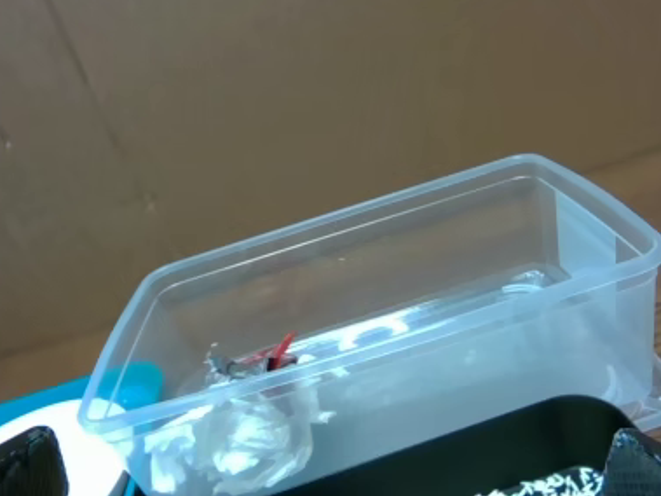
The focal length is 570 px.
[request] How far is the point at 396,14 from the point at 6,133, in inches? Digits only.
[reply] 15.9
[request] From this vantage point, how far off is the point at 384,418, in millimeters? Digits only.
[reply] 303
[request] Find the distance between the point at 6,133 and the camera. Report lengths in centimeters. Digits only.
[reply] 56.1
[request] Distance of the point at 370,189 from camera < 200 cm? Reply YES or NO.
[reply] YES.
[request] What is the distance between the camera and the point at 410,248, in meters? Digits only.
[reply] 0.453
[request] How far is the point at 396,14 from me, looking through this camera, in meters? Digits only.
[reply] 0.550
